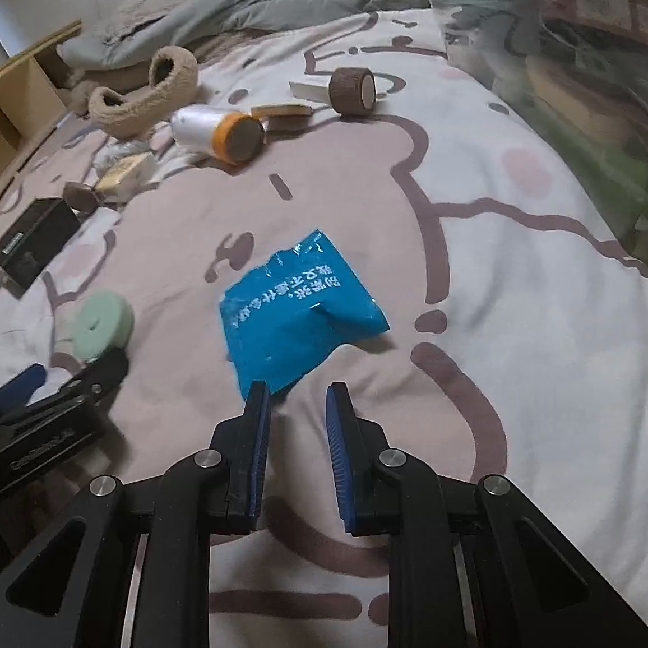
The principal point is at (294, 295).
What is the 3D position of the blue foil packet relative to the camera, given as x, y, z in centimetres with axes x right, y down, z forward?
(0.1, 0.0, 13.8)
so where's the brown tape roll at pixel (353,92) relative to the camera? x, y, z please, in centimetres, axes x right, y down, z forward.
(4.1, -16.3, 22.6)
